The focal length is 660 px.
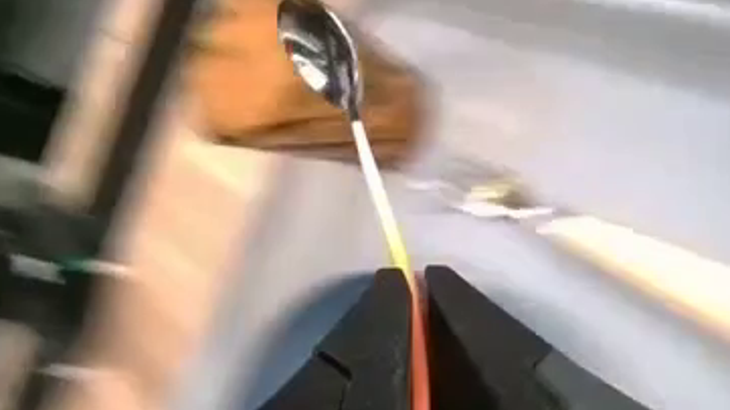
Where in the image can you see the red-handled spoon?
(352, 122)

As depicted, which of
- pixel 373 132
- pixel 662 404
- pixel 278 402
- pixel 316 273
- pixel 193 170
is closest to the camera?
pixel 278 402

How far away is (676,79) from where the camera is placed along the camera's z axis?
29.2cm

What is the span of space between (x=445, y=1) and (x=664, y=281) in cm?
20.1

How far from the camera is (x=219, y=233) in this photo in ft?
1.65

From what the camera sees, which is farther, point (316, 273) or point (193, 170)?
point (193, 170)

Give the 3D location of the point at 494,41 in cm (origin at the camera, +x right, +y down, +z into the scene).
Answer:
(7.1, -9.1, 36.1)

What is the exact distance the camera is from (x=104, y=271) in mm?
604

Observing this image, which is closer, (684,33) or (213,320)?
(684,33)

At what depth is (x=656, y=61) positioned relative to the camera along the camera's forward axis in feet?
0.97

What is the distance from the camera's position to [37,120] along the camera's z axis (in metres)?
0.95

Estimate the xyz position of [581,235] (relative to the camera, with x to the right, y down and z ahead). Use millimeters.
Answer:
(100, 14, 304)

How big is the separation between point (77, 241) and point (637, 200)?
506 millimetres

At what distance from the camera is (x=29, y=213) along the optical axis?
2.218ft

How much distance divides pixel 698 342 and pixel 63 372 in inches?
21.76

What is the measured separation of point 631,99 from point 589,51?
0.114ft

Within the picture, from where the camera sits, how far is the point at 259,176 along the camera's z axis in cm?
45.0

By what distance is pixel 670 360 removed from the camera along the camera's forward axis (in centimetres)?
27.5
